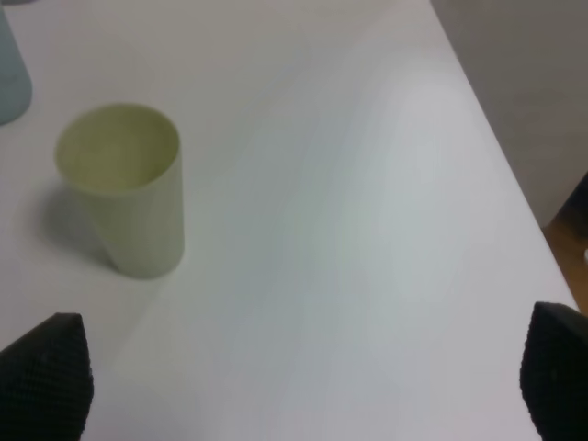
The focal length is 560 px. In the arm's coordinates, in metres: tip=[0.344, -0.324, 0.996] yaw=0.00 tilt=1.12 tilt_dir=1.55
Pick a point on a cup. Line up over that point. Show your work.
Cup: at (117, 153)
Where the gripper would land: below the image
Gap right in the image: about -0.102 m
Gap up in the image: about 0.213 m
Image right, in the arm's axes = (cos(yaw), sin(yaw)) = (cos(0.00), sin(0.00)) = (1.000, 0.000)
Image up, in the arm's axes = (-sin(yaw), cos(yaw)) = (0.000, 1.000)
Move = gap right * image right + gap up * image up = -0.102 * (1.000, 0.000) + 0.213 * (0.000, 1.000) = (-0.102, 0.213) m
Goal = tip + move = (0.344, -0.324) + (-0.102, 0.213) = (0.242, -0.111) m
Distance to move = sqrt((-0.102)^2 + 0.213^2) = 0.236 m
Already lined up (within 0.02 m)? 0.236 >= 0.02, so no
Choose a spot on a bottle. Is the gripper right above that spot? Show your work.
Bottle: at (15, 80)
Where the gripper would land: below the image
Gap right in the image: about -0.209 m
Gap up in the image: about 0.332 m
Image right, in the arm's axes = (cos(yaw), sin(yaw)) = (cos(0.00), sin(0.00)) = (1.000, 0.000)
Image up, in the arm's axes = (-sin(yaw), cos(yaw)) = (0.000, 1.000)
Move = gap right * image right + gap up * image up = -0.209 * (1.000, 0.000) + 0.332 * (0.000, 1.000) = (-0.209, 0.332) m
Goal = tip + move = (0.344, -0.324) + (-0.209, 0.332) = (0.135, 0.008) m
Distance to move = sqrt((-0.209)^2 + 0.332^2) = 0.392 m
Lined up (within 0.02 m)? 0.392 >= 0.02, so no
